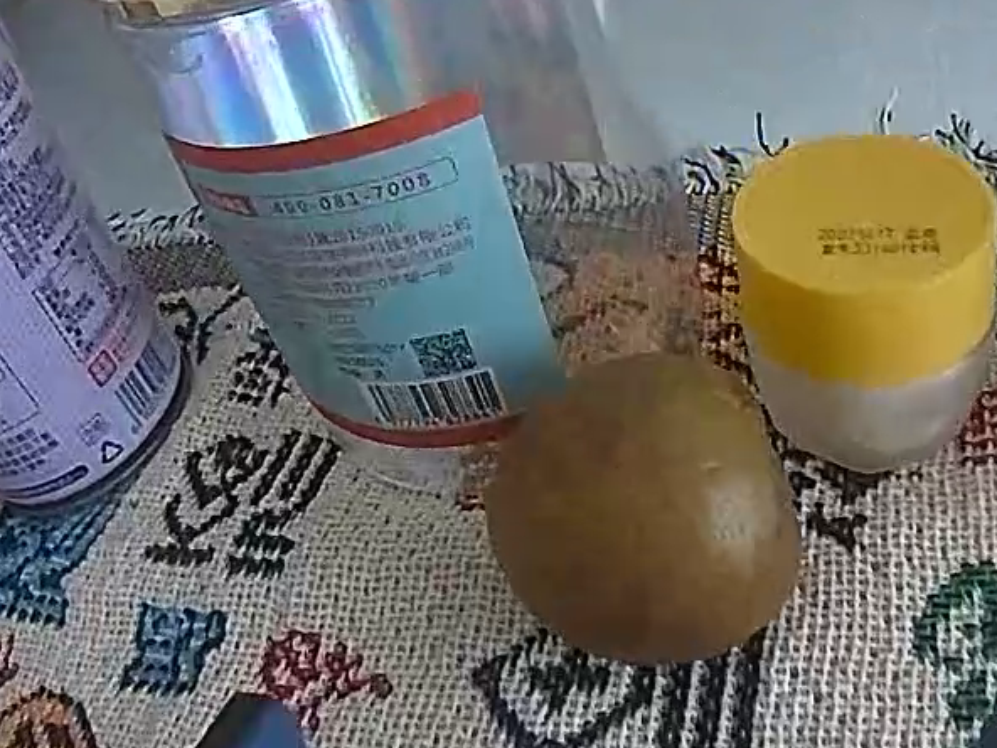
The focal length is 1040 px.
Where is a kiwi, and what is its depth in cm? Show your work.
Position in the image: (642, 516)
Edges: (590, 365), (689, 661)
Size in the image = √((689 − 590)² + (661 − 365)²) = 312 px
Actual size ≈ 4.7 cm
Depth = focal length × actual size / size in the image = 1040 × 4.7 / 312 = 15.7 cm
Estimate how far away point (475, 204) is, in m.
0.151
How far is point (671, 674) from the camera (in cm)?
16.7
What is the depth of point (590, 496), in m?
0.148
